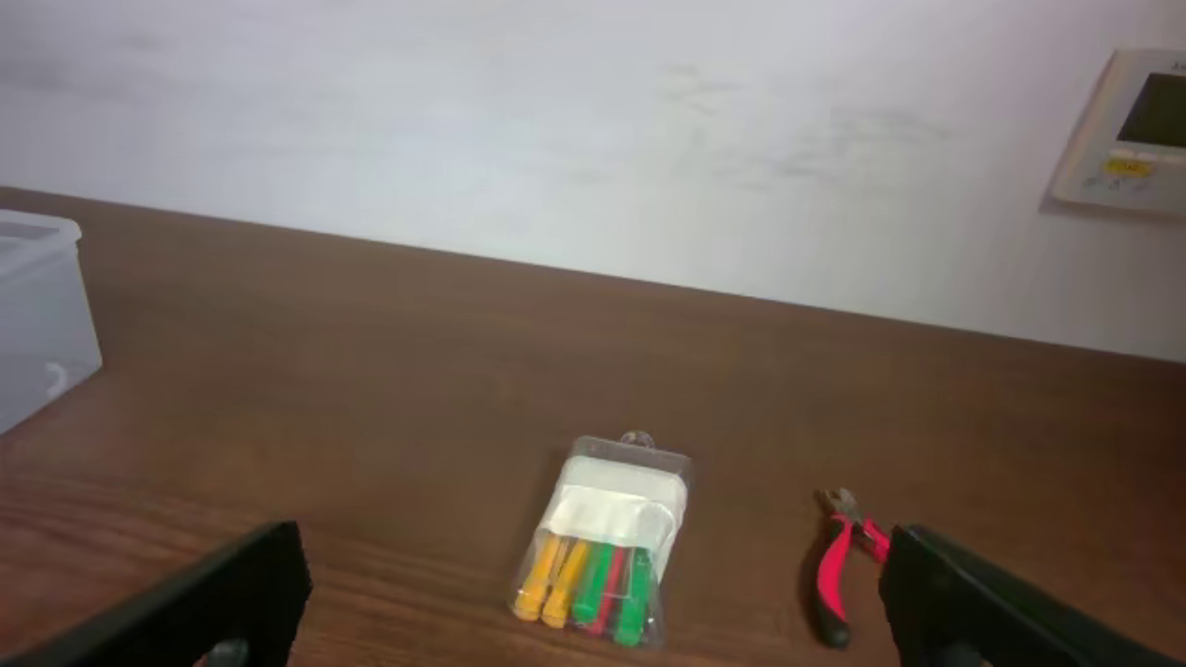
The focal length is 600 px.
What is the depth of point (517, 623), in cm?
27.5
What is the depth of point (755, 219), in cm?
58.9
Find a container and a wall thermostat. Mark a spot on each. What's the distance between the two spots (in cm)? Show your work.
Container: pixel (50, 360), depth: about 36.2 cm
Wall thermostat: pixel (1122, 173), depth: about 51.3 cm
Offset across the image: about 80.2 cm
Depth offset = 51.3 - 36.2 = 15.1 cm
Total distance = sqrt(offset across the image^2 + depth offset^2) = sqrt(80.2^2 + 15.1^2) = 81.6 cm
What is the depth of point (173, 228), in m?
0.630
